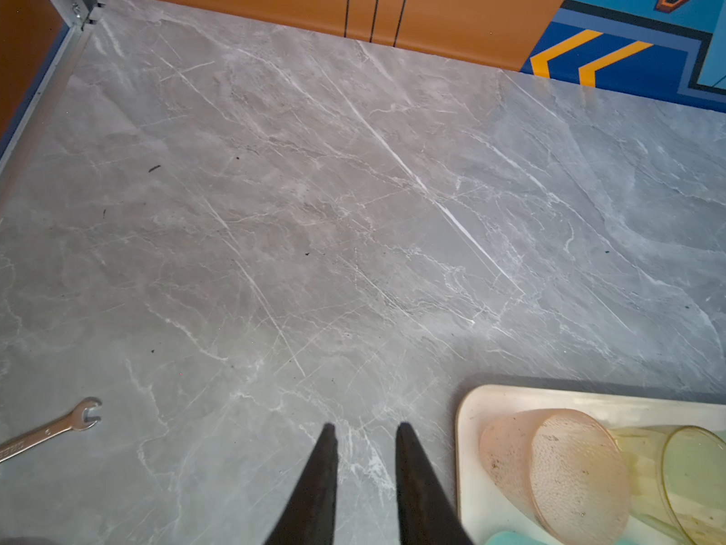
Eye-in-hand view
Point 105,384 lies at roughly 24 cm from the camera.
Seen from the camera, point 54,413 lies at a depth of 23 cm.
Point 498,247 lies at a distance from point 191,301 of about 31 cm.
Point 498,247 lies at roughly 34 cm from the camera.
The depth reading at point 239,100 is 35 cm.
